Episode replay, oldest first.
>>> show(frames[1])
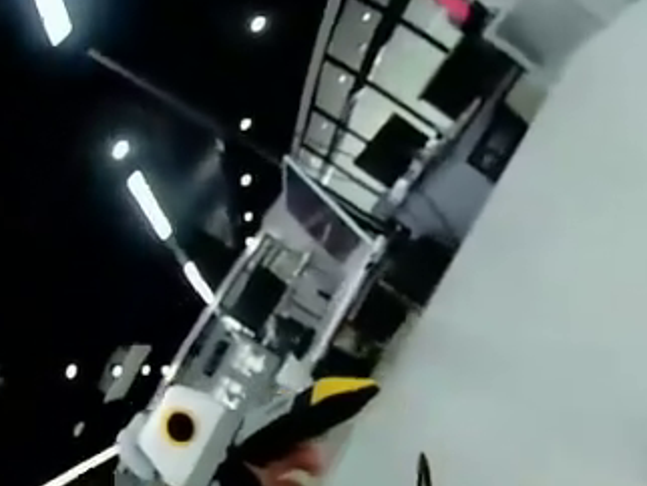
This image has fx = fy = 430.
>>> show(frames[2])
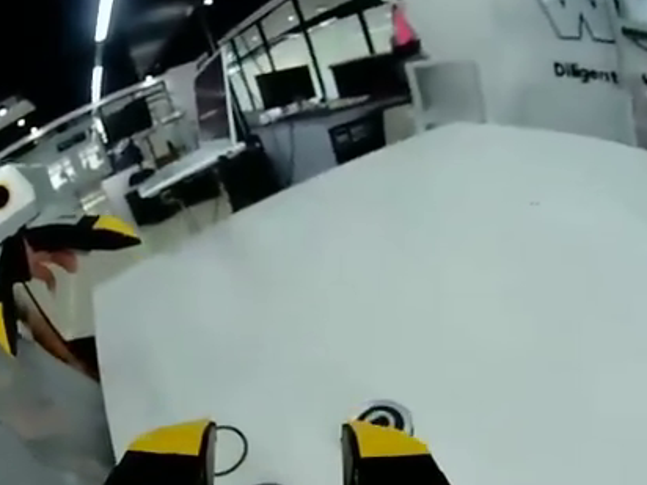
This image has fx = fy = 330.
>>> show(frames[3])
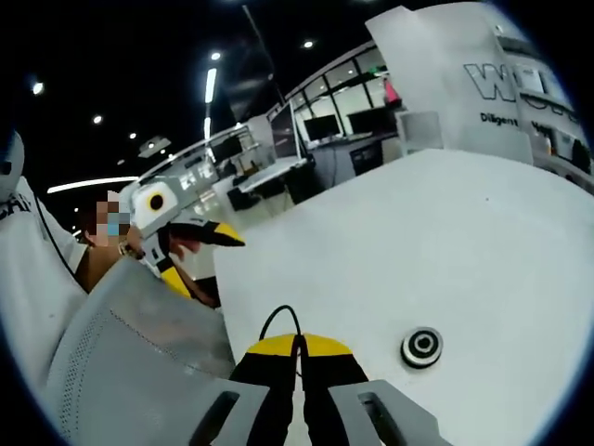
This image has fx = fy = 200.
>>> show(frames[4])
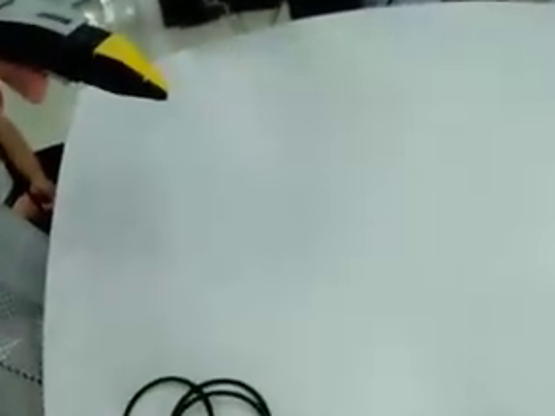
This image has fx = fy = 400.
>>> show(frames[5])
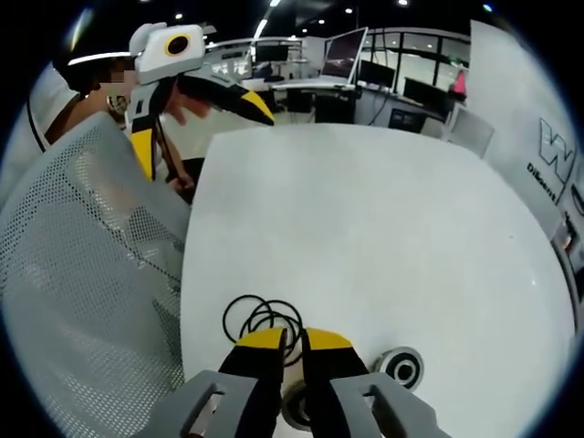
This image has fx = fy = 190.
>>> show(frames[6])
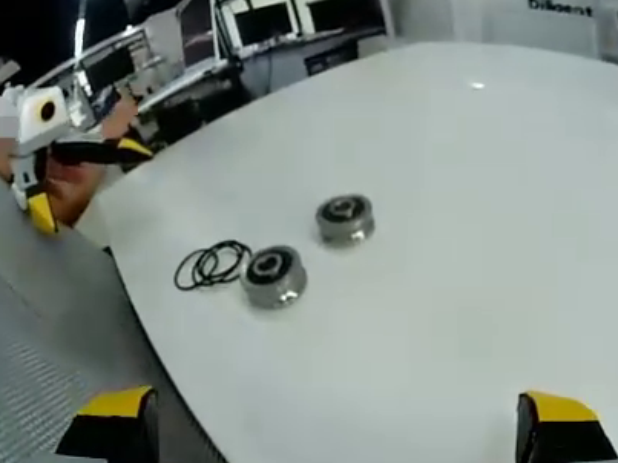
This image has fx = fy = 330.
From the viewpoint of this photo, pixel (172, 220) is 34 cm away.
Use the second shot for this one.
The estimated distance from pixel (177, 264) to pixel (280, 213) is 20 cm.
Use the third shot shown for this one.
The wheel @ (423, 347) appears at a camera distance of 13 cm.
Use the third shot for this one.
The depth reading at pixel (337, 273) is 30 cm.
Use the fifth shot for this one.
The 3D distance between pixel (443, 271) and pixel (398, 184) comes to 16 cm.
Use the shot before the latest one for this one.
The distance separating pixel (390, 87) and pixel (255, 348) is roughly 306 cm.
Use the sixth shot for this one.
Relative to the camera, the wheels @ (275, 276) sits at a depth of 20 cm.
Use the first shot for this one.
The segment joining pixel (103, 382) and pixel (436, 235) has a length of 415 cm.
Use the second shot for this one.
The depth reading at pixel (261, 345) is 29 cm.
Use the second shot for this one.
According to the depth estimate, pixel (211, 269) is 46 cm from the camera.
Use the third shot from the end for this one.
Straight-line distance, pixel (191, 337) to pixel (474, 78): 33 cm.
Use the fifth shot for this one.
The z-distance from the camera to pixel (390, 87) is 185 cm.
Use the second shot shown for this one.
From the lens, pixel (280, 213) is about 59 cm away.
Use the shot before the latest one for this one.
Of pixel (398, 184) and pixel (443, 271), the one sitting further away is pixel (398, 184).
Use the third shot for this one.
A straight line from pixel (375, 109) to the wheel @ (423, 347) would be 356 cm long.
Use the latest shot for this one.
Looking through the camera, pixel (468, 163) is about 27 cm away.
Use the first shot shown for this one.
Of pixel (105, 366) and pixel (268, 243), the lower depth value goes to pixel (105, 366).
